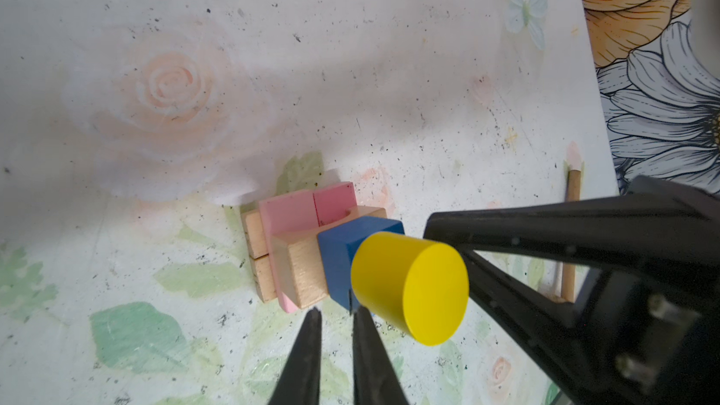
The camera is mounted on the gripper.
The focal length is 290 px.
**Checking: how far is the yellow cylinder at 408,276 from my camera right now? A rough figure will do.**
89 millimeters, roughly.

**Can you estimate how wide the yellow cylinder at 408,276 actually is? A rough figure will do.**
Maybe 28 millimeters.

